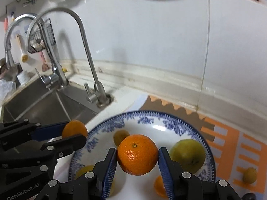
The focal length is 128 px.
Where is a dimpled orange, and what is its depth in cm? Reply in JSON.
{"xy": [137, 154], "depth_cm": 10.7}
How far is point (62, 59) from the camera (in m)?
0.529
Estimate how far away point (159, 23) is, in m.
0.198
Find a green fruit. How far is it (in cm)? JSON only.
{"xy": [187, 154], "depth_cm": 13.9}
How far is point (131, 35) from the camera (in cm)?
25.4
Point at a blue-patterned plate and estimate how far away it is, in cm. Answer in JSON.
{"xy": [181, 123], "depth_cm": 21.4}
